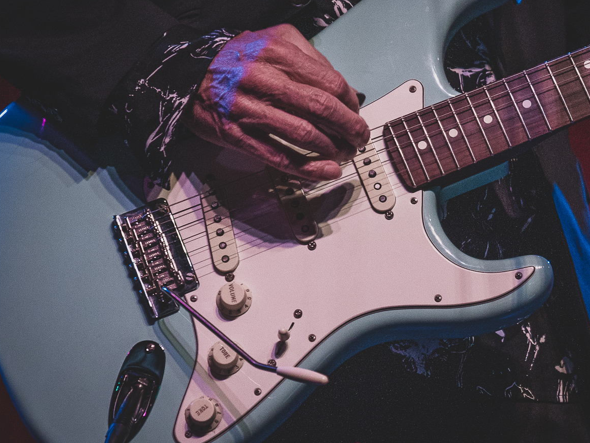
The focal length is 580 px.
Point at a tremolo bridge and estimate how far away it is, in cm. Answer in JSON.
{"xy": [154, 256], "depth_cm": 42.3}
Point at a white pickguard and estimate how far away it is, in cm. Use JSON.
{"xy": [301, 271], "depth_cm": 42.6}
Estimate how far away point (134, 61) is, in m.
0.420
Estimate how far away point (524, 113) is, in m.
0.448
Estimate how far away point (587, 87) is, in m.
0.450
